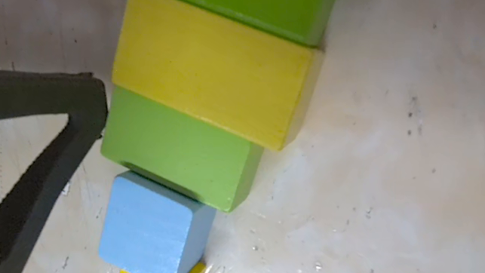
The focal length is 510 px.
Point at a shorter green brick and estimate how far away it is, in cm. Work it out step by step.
Location: (179, 151)
Opposite edges: (109, 122), (252, 183)
Apparent span = √((252 − 109)² + (183 − 122)²) = 155 px
True span ≈ 5.2 cm
Depth = focal length × true span ÷ apparent span = 510 × 5.2 ÷ 155 = 17.1 cm
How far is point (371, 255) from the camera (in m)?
0.182
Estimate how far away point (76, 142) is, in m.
0.162
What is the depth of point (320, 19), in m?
0.149
